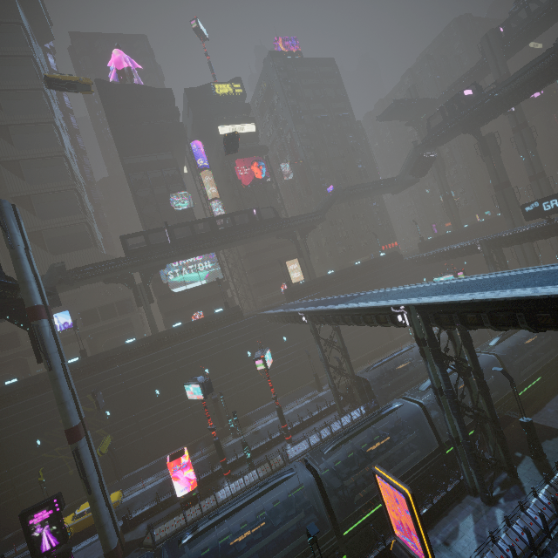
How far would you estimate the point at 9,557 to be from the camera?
956 inches

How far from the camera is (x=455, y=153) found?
253ft

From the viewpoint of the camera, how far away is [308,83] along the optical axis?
64.1m

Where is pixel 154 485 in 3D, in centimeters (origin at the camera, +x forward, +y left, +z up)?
(2794, 1244, -2065)

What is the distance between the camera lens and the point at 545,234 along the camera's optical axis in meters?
33.1

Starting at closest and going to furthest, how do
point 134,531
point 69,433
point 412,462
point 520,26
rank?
1. point 412,462
2. point 69,433
3. point 134,531
4. point 520,26

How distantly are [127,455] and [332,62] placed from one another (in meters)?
85.1

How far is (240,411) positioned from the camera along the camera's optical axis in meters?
37.4

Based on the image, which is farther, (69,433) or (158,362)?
(158,362)

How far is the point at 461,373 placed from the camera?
57.0 feet

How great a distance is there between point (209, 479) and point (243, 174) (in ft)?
151

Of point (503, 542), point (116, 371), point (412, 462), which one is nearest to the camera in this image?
point (503, 542)

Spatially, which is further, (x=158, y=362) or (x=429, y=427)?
(x=158, y=362)

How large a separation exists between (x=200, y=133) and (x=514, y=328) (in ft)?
181

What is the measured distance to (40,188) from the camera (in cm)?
4544

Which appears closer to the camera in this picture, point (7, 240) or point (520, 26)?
point (7, 240)

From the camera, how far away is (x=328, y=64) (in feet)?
217

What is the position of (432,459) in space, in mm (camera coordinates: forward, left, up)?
(17422, -9555, -11243)

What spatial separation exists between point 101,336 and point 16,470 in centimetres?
2003

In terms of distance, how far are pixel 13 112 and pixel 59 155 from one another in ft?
31.0

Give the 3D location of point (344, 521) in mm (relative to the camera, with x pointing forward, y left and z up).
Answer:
(14867, -3508, -12939)

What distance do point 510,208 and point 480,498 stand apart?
4465 centimetres

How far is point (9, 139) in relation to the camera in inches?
1783
